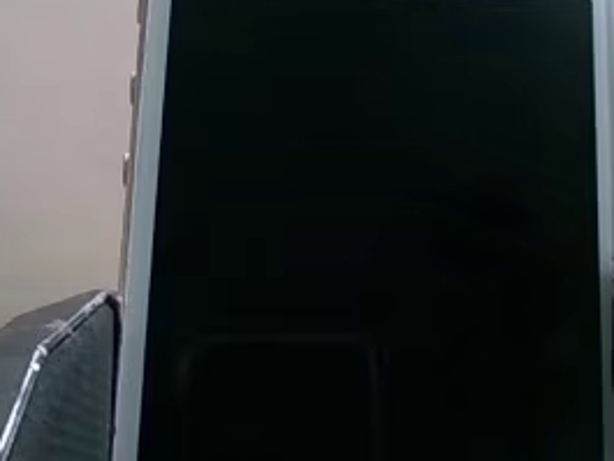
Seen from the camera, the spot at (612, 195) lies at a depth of 10.8 centimeters.
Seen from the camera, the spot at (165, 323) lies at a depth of 10.3 centimeters.
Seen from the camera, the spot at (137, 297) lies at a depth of 10.3 centimeters.
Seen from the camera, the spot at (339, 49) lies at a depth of 11.3 centimeters.
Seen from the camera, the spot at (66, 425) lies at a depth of 8.1 centimeters.
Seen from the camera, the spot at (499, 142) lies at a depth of 11.0 centimeters.
